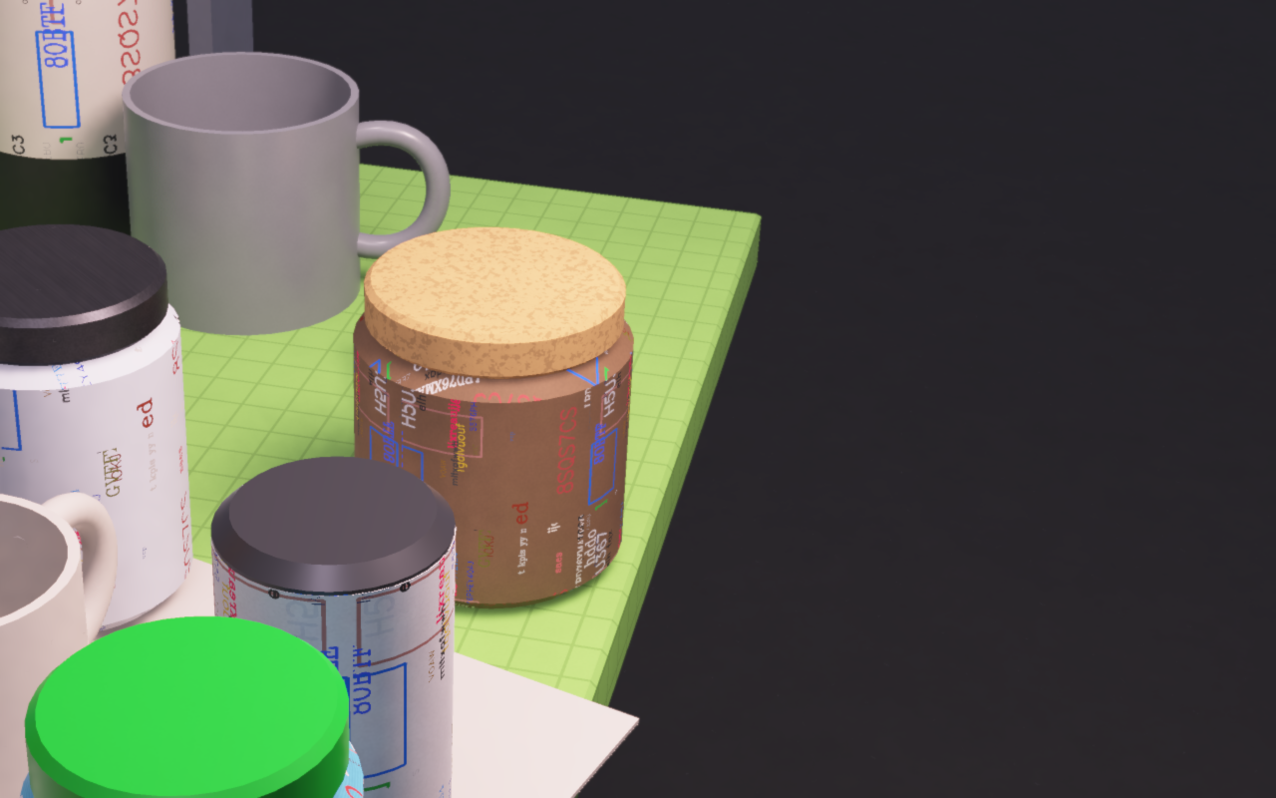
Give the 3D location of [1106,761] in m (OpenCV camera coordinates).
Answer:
(0.449, 0.348, 1.997)

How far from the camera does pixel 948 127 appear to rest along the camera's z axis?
11.409ft

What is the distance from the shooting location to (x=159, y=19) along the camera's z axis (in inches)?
33.98

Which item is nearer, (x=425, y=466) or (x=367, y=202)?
(x=425, y=466)

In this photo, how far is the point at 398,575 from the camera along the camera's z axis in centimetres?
43.8

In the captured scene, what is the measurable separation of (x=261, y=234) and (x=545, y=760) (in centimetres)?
28.9

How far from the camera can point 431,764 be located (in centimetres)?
47.0

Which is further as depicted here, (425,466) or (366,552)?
(425,466)

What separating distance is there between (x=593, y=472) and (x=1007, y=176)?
2746mm

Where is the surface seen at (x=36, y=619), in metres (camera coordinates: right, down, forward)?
(-0.149, 0.055, 0.515)

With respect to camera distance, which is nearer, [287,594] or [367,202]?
[287,594]

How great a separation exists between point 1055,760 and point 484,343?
1.50 m

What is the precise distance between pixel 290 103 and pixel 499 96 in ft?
8.71

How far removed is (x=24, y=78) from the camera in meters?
0.84

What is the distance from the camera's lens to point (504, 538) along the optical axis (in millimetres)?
642

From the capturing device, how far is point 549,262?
0.66 meters

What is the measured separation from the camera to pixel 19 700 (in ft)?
1.71
